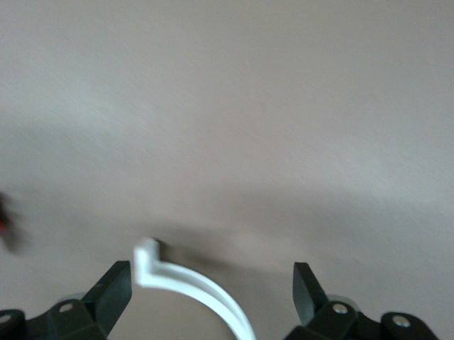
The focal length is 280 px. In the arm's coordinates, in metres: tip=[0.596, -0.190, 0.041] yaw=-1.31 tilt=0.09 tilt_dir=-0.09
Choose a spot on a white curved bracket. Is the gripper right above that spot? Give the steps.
White curved bracket: pixel (154, 273)
Spot straight below the gripper: (214, 253)
Offset right in the picture ≈ -0.040 m
Offset up in the picture ≈ -0.007 m
Picture right, in the arm's axes = (cos(yaw), sin(yaw)) = (cos(-1.31), sin(-1.31)) = (0.258, -0.966)
Picture up, in the arm's axes = (-sin(yaw), cos(yaw)) = (0.966, 0.258)
Move = offset right × picture right + offset up × picture up = -0.040 × (0.258, -0.966) + (-0.007) × (0.966, 0.258) = (-0.017, 0.037) m
Goal = tip + move = (0.596, -0.190) + (-0.017, 0.037) = (0.579, -0.153) m
Length of the move = √((-0.017)² + 0.037²) = 0.041 m
Lined up (within 0.02 m)? 0.041 ≥ 0.02, so no
